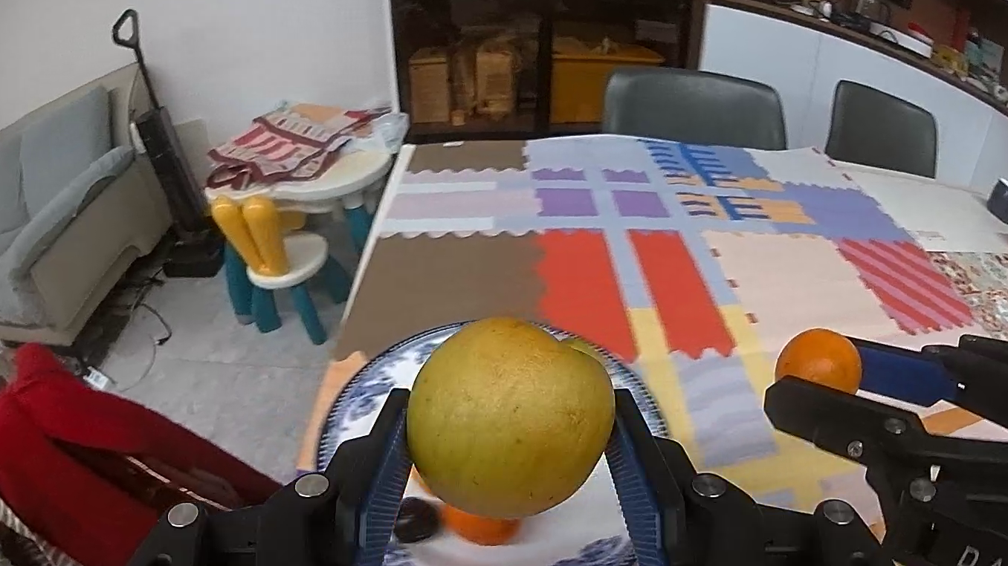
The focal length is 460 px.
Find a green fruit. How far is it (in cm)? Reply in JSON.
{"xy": [508, 409], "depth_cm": 8.7}
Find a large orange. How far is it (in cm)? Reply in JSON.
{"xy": [821, 356], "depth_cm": 11.9}
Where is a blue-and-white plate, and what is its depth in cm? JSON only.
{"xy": [566, 553], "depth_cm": 21.2}
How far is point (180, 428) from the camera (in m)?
0.327
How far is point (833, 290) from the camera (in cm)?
39.2
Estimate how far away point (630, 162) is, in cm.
61.0
